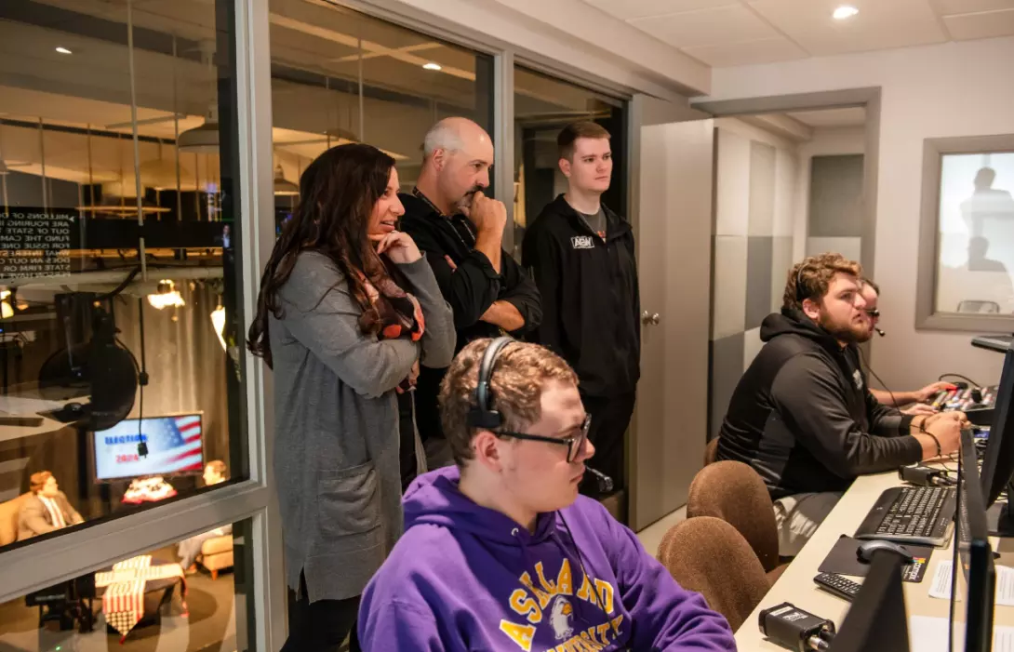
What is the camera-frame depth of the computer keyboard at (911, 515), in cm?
210.4
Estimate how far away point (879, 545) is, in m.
1.809
